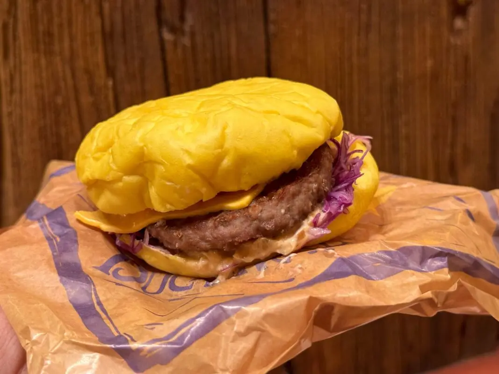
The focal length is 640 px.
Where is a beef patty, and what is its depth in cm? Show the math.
Position in the image: (258, 214)
Opposite edges: (167, 248), (330, 178)
Size in pixels = √((330 − 167)² + (248 − 178)²) = 177 px
True size ≈ 6.7 cm
Depth = focal length × true size ÷ size in pixels = 640 × 6.7 ÷ 177 = 24.2 cm
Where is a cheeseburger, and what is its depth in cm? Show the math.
Position in the image: (225, 175)
Opposite edges: (88, 190), (374, 162)
Size in pixels = √((374 − 88)² + (190 − 162)²) = 287 px
True size ≈ 10.9 cm
Depth = focal length × true size ÷ size in pixels = 640 × 10.9 ÷ 287 = 24.3 cm
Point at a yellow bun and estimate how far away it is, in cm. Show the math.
Position in the image: (203, 143)
Opposite edges: (79, 177), (339, 110)
Size in pixels = √((339 − 79)² + (177 − 110)²) = 268 px
True size ≈ 9.8 cm
Depth = focal length × true size ÷ size in pixels = 640 × 9.8 ÷ 268 = 23.4 cm
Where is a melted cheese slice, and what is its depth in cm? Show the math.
Position in the image: (156, 216)
Opposite edges: (79, 220), (263, 189)
Size in pixels = √((263 − 79)² + (220 − 189)²) = 187 px
True size ≈ 7.3 cm
Depth = focal length × true size ÷ size in pixels = 640 × 7.3 ÷ 187 = 25.0 cm
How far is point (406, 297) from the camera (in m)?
0.222
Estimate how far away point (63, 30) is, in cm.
33.6
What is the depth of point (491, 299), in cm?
24.4
